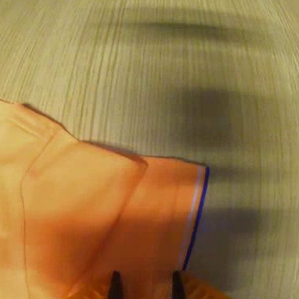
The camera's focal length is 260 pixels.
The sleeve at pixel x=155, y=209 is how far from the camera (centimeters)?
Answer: Looks like 14 cm.
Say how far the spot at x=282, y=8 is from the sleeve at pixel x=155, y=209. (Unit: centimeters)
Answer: approx 24 cm
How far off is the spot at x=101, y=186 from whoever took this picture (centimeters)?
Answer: Maybe 14 cm.
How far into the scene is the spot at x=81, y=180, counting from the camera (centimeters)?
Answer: The camera is 14 cm from the spot at x=81, y=180.
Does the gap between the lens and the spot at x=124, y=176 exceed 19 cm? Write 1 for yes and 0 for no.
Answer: 0
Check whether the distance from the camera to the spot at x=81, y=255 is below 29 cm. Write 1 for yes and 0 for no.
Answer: 1
